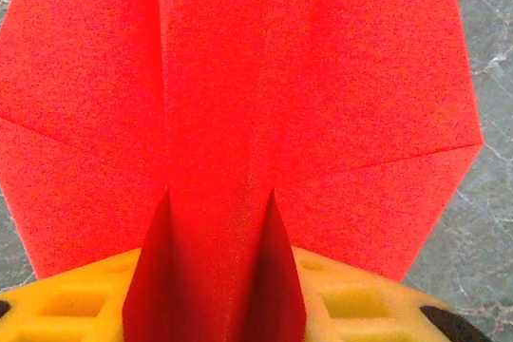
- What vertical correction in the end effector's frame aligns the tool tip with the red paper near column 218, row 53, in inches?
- up: 2.0in
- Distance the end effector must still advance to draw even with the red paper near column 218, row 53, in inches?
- 0.6in
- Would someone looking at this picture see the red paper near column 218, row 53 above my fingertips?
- yes
